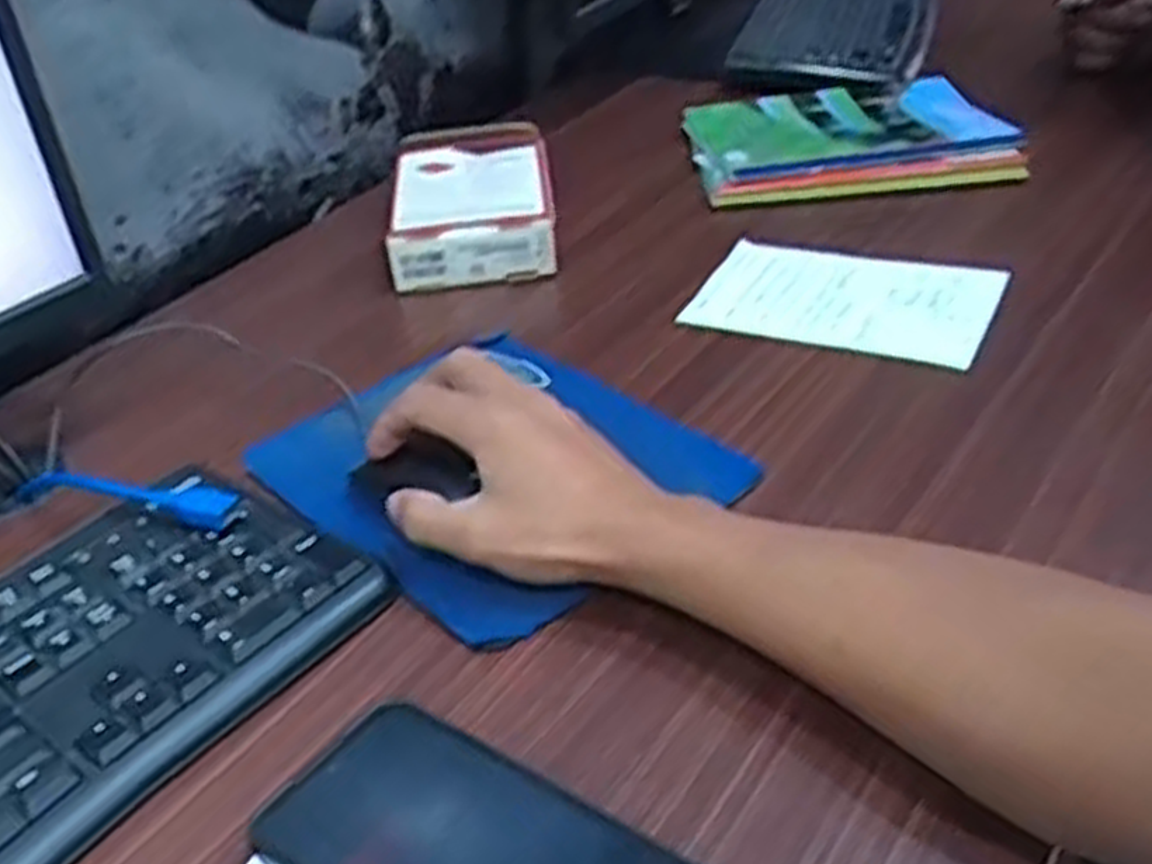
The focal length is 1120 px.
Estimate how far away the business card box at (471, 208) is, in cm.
75.1
